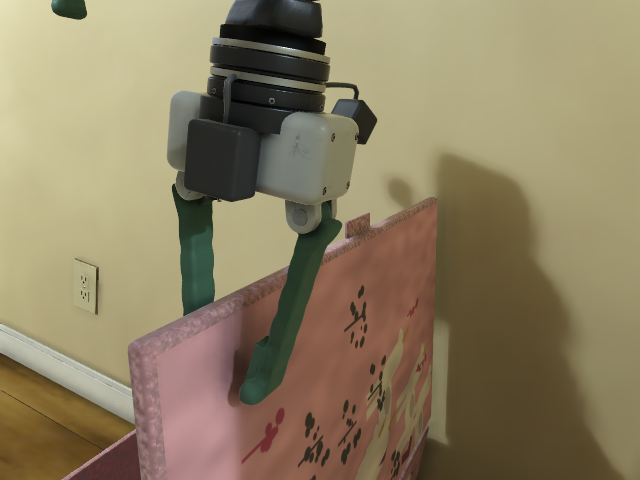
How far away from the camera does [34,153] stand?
1.229 meters

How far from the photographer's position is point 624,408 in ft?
2.471

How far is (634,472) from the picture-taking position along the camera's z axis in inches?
30.11

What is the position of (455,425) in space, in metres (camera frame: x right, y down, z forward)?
(0.234, 0.320, 0.879)

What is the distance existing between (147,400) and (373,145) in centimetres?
65.5

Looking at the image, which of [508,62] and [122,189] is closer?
[508,62]

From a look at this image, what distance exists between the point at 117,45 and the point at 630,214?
0.981 metres

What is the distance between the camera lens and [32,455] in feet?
3.632

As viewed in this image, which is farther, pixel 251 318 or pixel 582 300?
pixel 582 300

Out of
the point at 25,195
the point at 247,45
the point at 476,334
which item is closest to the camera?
the point at 247,45

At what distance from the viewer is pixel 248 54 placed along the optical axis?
24.3cm

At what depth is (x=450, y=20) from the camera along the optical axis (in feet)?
2.474

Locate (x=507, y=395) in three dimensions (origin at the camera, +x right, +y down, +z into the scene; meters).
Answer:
(0.304, 0.252, 0.828)

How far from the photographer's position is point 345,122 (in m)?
0.264

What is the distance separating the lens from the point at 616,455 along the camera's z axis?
0.771 meters

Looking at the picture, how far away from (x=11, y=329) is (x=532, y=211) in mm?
1370

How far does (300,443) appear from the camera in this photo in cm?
41.8

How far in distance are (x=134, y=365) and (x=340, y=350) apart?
0.251 meters

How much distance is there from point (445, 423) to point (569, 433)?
0.195 m

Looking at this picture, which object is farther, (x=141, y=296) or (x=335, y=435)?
(x=141, y=296)

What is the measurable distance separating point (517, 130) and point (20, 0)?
1.110 m

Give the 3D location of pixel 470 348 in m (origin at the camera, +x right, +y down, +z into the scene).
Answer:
(0.248, 0.179, 0.840)

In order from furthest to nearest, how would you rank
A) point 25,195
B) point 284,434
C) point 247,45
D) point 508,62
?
point 25,195 > point 508,62 > point 284,434 > point 247,45
